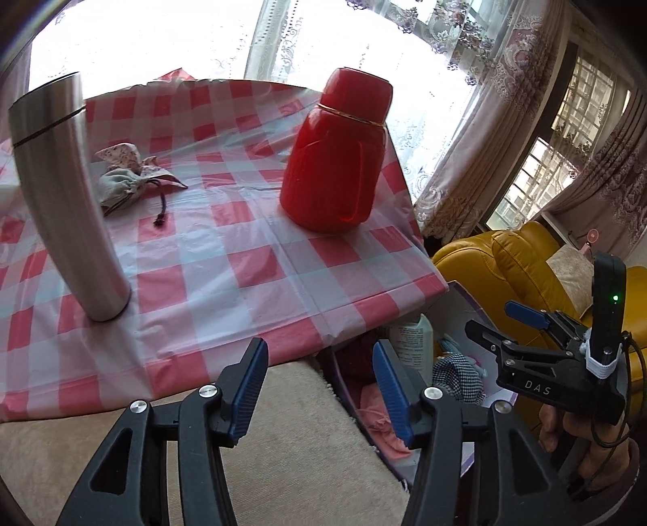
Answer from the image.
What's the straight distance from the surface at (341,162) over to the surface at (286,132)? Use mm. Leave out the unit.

303

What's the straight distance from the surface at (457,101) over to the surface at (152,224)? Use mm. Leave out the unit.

1275

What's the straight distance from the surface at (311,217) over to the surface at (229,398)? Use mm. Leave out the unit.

287

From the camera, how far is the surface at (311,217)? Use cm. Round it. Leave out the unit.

33

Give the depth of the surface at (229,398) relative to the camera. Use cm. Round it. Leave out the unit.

7

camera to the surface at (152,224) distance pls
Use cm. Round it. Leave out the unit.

28

